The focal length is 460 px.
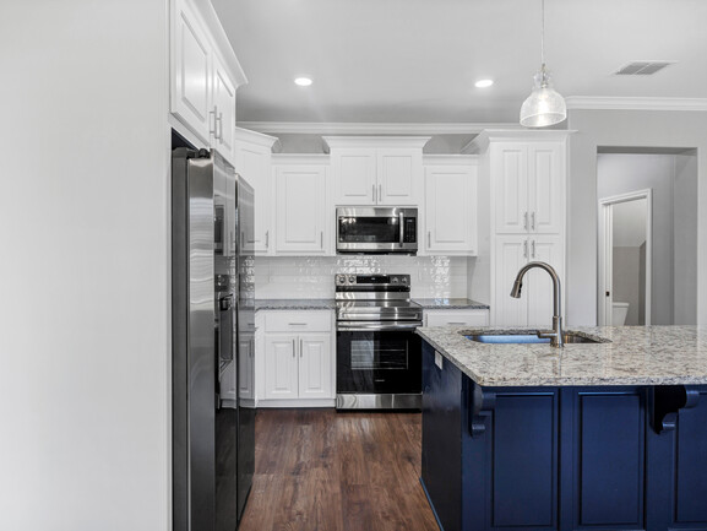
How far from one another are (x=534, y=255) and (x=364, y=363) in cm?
171

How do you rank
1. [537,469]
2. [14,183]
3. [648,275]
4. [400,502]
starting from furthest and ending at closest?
[648,275], [400,502], [537,469], [14,183]

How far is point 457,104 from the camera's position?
397cm

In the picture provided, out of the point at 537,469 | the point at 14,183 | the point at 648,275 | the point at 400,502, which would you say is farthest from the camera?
the point at 648,275

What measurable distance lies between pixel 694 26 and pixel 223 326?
124 inches

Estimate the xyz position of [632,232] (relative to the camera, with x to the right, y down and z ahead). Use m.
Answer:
(3.29, -0.39, 5.50)

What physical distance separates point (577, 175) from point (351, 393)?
2.69 m

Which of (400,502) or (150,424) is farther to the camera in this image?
(400,502)

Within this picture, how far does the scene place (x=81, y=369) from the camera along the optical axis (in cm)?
155

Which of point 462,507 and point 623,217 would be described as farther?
point 623,217

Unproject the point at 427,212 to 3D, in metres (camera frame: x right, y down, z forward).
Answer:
(0.67, -0.48, 4.18)

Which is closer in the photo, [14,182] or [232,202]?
[14,182]

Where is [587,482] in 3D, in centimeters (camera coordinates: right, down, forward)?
(92, 85, 183)

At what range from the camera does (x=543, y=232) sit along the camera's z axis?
13.0 ft

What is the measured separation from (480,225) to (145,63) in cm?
323

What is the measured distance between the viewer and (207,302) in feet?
5.49

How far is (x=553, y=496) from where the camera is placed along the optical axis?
182 centimetres

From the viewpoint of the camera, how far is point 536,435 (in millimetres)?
1821

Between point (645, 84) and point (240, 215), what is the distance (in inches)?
133

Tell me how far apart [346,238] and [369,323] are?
79cm

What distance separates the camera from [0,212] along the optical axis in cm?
154

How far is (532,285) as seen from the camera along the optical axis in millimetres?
3927

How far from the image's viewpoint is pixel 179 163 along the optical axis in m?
1.59
